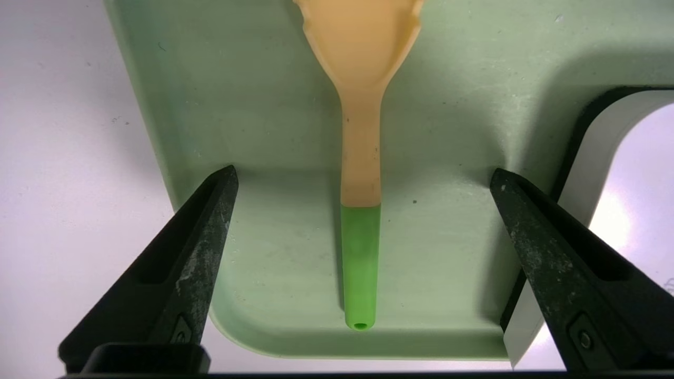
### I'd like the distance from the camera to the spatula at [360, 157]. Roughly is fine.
about 11 cm

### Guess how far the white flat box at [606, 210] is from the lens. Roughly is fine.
about 10 cm

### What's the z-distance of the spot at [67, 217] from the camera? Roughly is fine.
about 14 cm

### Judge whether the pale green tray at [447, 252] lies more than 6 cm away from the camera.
yes

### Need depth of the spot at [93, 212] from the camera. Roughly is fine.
about 14 cm

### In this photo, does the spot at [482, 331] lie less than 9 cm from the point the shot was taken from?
no

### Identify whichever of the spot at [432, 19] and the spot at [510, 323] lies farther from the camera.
the spot at [510, 323]

